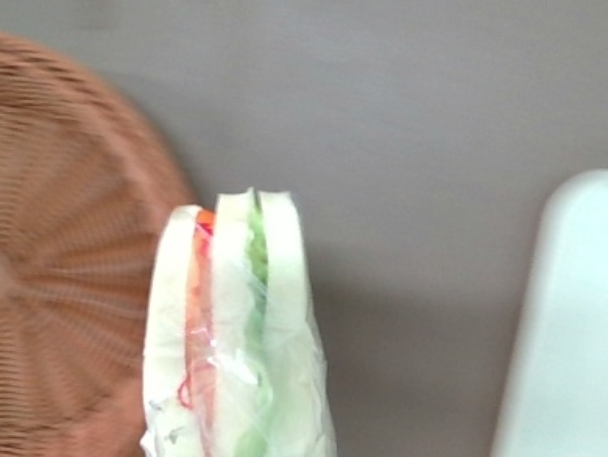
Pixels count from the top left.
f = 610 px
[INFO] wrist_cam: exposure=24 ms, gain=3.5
<question>When you look at this picture and think about how far things are from the camera, which would you say is nearer, the sandwich near column 236, row 375 or point column 392, row 237? Reply in plain English.</question>
<answer>The sandwich near column 236, row 375.</answer>
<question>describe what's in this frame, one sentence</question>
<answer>A plastic-wrapped sandwich with red and green fillings is in the foreground over a grey surface, with a brown woven basket on the left and a pale, rounded-corner object on the right.</answer>
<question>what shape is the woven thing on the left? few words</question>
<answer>Round, with a curved rim</answer>
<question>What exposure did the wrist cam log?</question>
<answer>The logged exposure was 24 ms.</answer>
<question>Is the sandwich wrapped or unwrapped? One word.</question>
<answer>Wrapped</answer>
